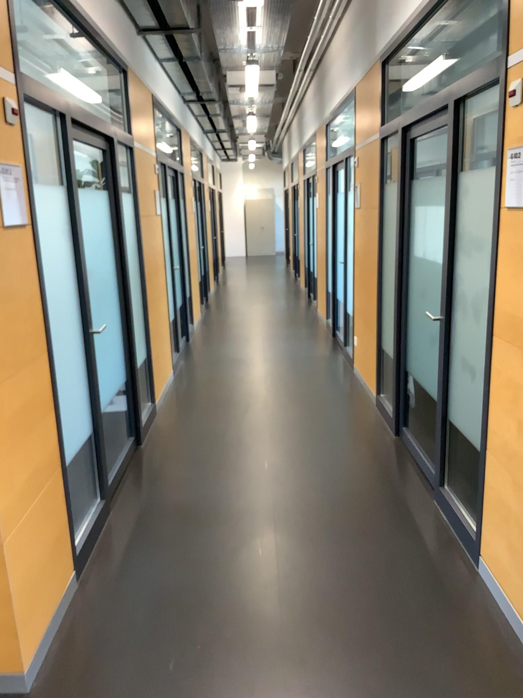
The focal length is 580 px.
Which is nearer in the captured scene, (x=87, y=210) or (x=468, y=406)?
(x=468, y=406)

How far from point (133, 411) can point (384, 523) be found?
209 cm

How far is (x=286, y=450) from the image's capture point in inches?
155

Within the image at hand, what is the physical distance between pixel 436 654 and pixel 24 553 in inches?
60.2

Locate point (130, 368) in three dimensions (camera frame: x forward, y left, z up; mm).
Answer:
(4414, 979, -202)

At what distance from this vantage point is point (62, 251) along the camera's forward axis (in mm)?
2721

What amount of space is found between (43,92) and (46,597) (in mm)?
2054

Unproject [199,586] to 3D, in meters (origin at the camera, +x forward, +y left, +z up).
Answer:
(2.56, 0.27, -1.07)

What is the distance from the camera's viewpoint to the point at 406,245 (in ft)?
12.5

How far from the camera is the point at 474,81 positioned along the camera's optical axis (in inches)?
93.7

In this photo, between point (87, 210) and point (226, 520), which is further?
point (87, 210)

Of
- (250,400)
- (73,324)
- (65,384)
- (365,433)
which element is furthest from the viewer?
(250,400)

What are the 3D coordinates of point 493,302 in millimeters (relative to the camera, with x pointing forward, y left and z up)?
(2244, -894, 148)

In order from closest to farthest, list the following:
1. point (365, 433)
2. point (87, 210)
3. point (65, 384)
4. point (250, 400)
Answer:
point (65, 384) < point (87, 210) < point (365, 433) < point (250, 400)

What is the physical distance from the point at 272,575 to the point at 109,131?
102 inches

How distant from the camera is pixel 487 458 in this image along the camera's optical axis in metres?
2.41

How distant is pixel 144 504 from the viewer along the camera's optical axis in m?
3.27

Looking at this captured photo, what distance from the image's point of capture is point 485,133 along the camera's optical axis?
2330 millimetres

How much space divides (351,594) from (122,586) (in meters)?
1.00

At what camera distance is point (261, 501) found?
3268mm

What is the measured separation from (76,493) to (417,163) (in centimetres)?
259

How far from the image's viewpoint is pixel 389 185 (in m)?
3.95

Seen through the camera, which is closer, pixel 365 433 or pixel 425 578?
pixel 425 578
